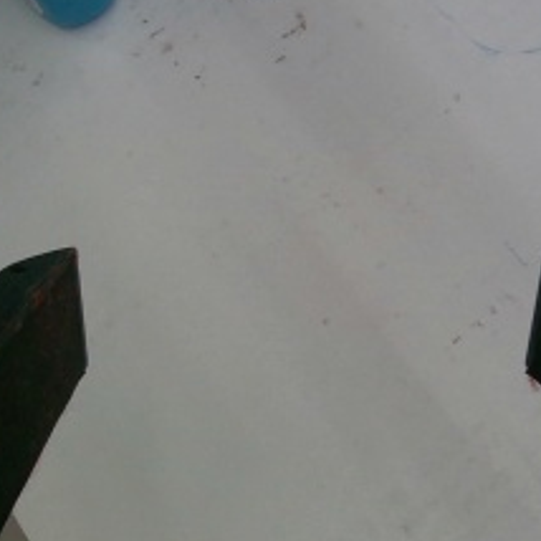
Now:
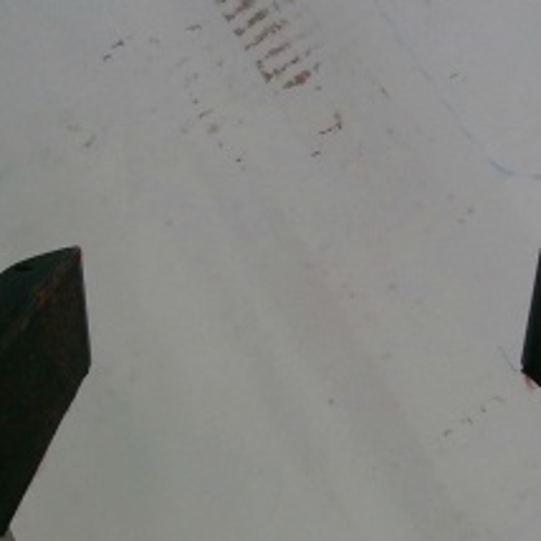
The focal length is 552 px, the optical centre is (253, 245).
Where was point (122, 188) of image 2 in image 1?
[77, 124]
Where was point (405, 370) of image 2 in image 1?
[402, 278]
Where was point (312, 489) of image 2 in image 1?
[313, 416]
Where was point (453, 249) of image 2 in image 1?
[442, 141]
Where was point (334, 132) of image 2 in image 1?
[299, 33]
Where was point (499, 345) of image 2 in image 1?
[503, 239]
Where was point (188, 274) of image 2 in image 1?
[156, 205]
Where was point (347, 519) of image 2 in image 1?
[354, 443]
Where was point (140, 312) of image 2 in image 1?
[110, 251]
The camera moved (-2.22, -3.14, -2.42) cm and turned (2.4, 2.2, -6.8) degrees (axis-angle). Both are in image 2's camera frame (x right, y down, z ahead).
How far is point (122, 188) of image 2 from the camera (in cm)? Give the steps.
Match in image 1: (77, 124)
Lens distortion: small
Corrected for the turn = (77, 124) rotated by (-2.4, -2.2, 6.8) degrees = (69, 125)
Shift in y = 125 - 188 = -63 px
Pixels from centre = 125 - 245 = -120 px
Depth = (focal length * move down - pixels from centre * move ahead) / shift = (552 * (-3.14) - (-120) * (-2.42)) / (-63) = (-1733.28 - 290.4) / (-63) = -2023.68 / (-63) = 32.1 cm
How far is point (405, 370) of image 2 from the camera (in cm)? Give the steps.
Match in image 1: (402, 278)
Lens distortion: small
Corrected for the turn = (402, 278) rotated by (-2.4, -2.2, 6.8) degrees = (374, 317)
Shift in y = 317 - 370 = -53 px
Pixels from centre = 317 - 245 = 72 px
Depth = (focal length * move down - pixels from centre * move ahead) / shift = (552 * (-3.14) - 72 * (-2.42)) / (-53) = (-1733.28 - (-174.24)) / (-53) = -1559.04 / (-53) = 29.4 cm
